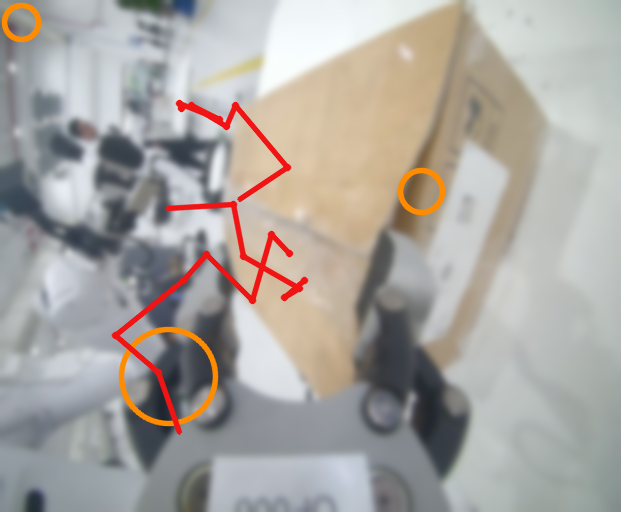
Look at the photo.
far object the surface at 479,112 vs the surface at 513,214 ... the surface at 513,214
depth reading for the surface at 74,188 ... 496 centimetres
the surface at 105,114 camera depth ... 520 centimetres
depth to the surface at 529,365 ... 19 centimetres
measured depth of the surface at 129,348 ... 44 centimetres
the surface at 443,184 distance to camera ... 12 centimetres
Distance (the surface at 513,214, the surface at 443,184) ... 12 centimetres
